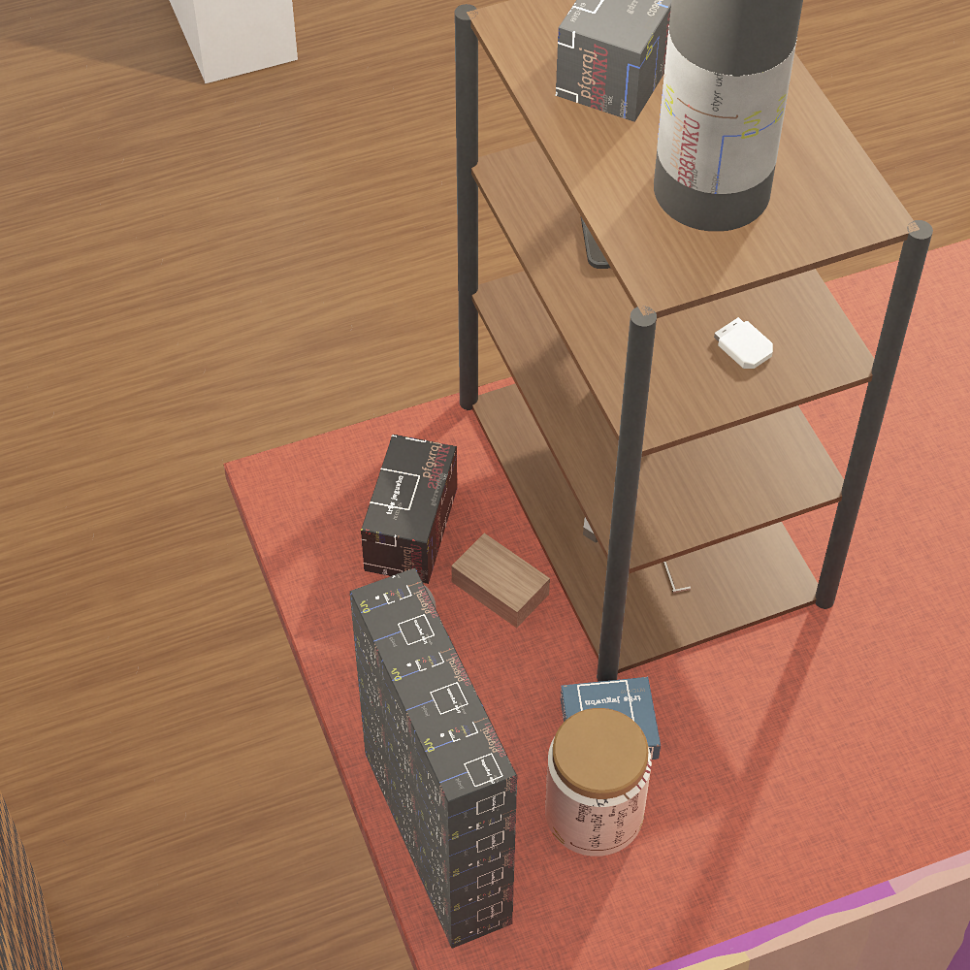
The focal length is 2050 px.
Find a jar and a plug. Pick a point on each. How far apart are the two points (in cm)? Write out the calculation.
Jar: pixel (597, 782), depth ≈ 168.5 cm
Plug: pixel (744, 343), depth ≈ 165.3 cm
Gap across the image ≈ 37.7 cm
Depth gap = 168.5 - 165.3 = 3.2 cm
Total distance = √(gap across the image² + depth gap²) = √(37.7² + 3.2²) = 37.8 cm
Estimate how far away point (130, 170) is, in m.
3.316
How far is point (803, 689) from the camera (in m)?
1.874
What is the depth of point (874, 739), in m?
1.844
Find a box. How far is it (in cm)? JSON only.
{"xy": [436, 757], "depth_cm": 152.6}
